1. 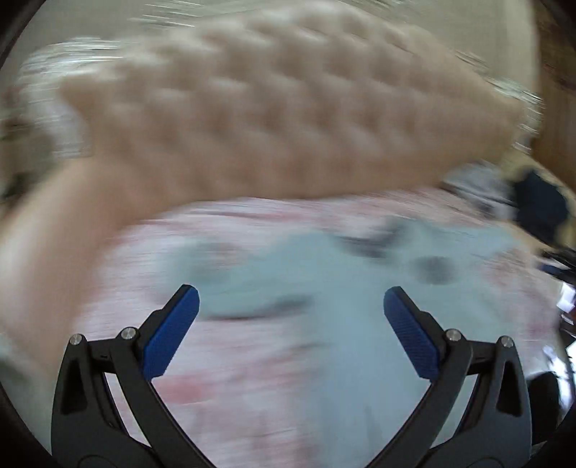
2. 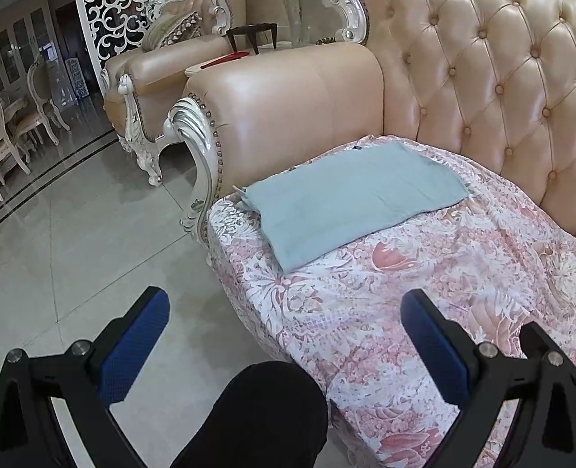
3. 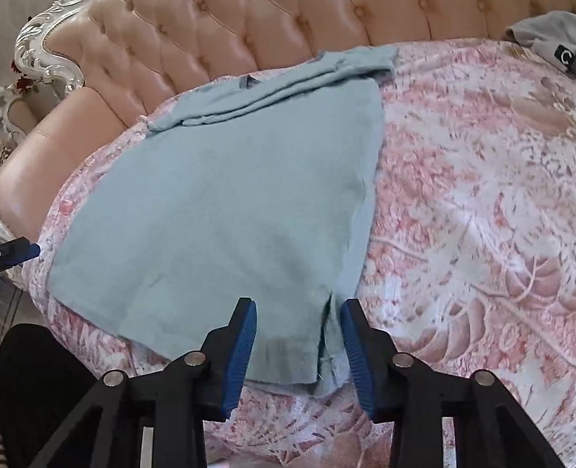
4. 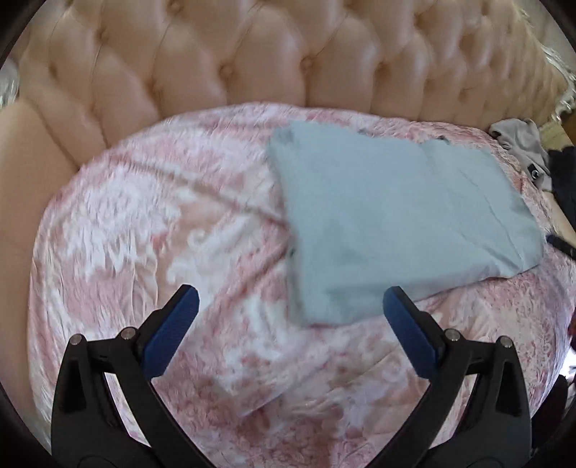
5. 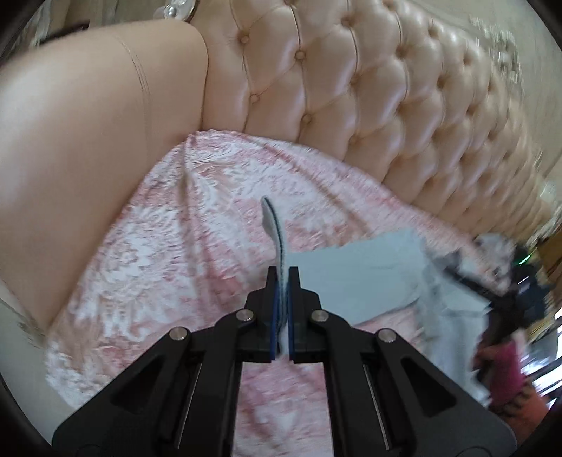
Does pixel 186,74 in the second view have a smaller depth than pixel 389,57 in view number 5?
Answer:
no
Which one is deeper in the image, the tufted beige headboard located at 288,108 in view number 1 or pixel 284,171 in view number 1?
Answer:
pixel 284,171 in view number 1
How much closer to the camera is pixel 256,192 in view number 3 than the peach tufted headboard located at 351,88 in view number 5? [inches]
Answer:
6.6 in
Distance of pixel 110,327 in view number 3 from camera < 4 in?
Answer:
no
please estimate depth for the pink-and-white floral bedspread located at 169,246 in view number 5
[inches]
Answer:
around 8.9 in
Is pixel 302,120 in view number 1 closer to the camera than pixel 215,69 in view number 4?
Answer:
no
